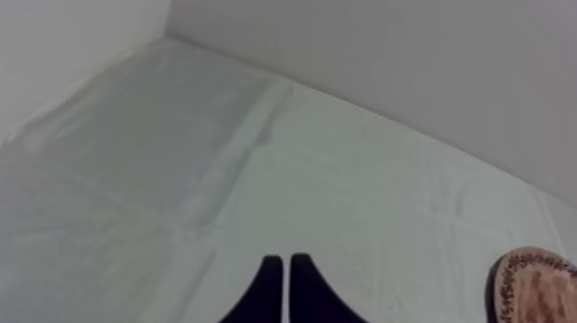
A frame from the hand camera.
- quick check: pixel <352, 117> or pixel <347, 276> closer to cam?
= pixel <347, 276>
- Find which of pixel <45, 270> and pixel <466, 276> lies farther from the camera.
= pixel <466, 276>
- Please tell me the depth of pixel <570, 17> as seen from the camera. (in millimetres) A rough figure will do. Leave out the unit.
= 529
- Which one is more distant from the lens: pixel <553, 50> or pixel <135, 185>?
= pixel <553, 50>
